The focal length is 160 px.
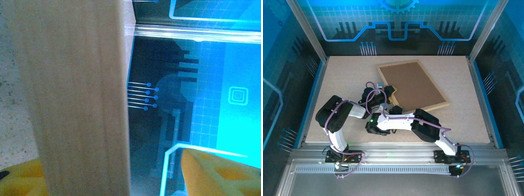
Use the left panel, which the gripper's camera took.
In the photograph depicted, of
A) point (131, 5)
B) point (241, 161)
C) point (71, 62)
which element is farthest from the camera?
point (241, 161)

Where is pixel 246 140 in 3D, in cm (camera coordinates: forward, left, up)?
(63.5, -46.8, -17.5)

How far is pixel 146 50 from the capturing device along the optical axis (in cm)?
75.7

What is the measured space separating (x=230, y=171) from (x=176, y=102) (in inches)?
25.87

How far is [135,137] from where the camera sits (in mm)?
721

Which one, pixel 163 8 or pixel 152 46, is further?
pixel 152 46

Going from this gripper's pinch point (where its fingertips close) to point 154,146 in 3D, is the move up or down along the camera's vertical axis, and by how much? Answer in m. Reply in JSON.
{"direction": "down", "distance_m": 0.181}

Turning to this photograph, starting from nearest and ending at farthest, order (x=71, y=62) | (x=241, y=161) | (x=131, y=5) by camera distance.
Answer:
1. (x=71, y=62)
2. (x=131, y=5)
3. (x=241, y=161)

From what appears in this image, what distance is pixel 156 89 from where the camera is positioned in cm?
72.9

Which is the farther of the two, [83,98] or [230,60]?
[230,60]

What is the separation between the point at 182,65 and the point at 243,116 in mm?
329

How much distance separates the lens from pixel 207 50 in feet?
2.322

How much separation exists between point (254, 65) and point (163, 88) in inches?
15.52

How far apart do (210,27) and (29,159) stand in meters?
0.769

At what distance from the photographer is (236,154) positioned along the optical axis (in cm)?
64.2

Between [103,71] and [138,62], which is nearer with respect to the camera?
[103,71]

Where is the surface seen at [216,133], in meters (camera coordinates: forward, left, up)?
(0.663, -0.359, -0.148)

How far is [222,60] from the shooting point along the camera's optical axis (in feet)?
2.272

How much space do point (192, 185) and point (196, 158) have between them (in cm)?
1.4

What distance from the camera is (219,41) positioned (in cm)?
70.0

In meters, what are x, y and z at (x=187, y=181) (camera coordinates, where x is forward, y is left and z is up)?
(0.085, -0.031, -0.045)

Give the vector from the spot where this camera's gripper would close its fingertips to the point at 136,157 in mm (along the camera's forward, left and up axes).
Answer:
(616, -25, -234)

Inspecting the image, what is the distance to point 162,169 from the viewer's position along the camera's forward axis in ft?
2.246

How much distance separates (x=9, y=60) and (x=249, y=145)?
2.607ft

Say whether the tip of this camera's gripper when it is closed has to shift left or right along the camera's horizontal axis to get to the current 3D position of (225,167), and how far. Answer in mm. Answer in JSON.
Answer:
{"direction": "right", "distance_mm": 41}

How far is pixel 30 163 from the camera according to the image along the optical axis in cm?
7.0

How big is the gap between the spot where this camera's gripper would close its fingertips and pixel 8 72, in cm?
12.8
